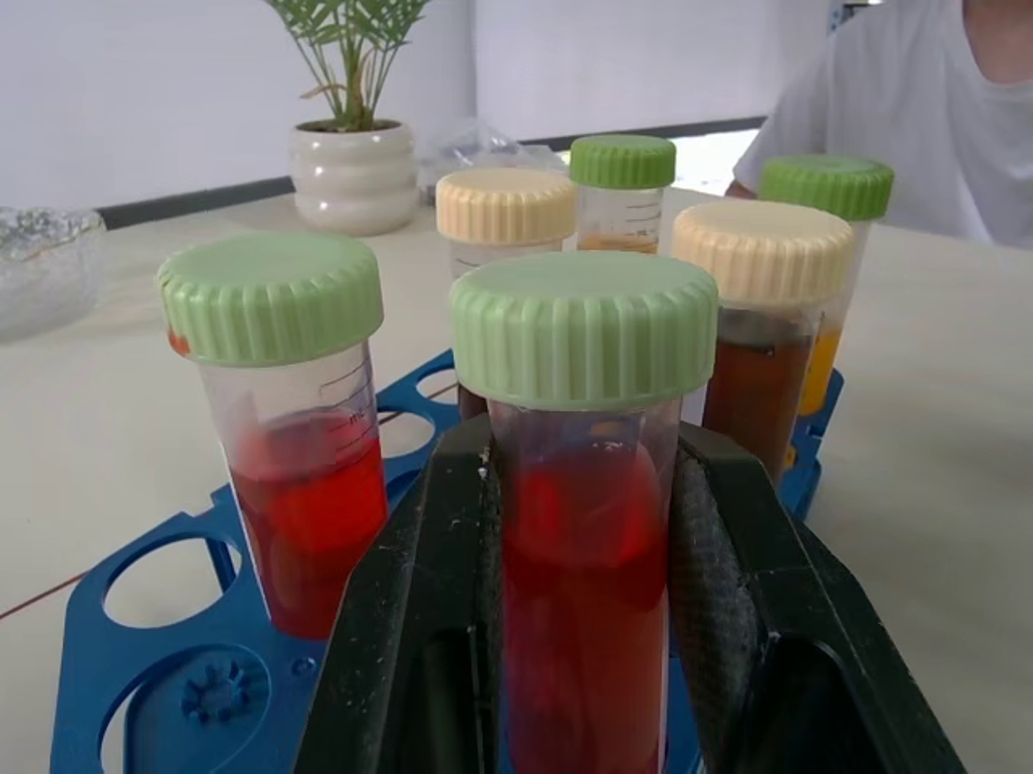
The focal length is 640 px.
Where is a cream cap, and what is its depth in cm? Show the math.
Pixel: (772, 253)
Endpoints: (672, 246), (850, 261)
Size in the image = √((850 − 672)² + (261 − 246)²) = 179 px
Real size ≈ 3.3 cm
Distance from the camera = focal length × real size ÷ size in the image = 640 × 3.3 ÷ 179 = 11.8 cm
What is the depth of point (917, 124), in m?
0.715
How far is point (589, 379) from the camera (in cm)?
6.8
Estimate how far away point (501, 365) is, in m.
0.071
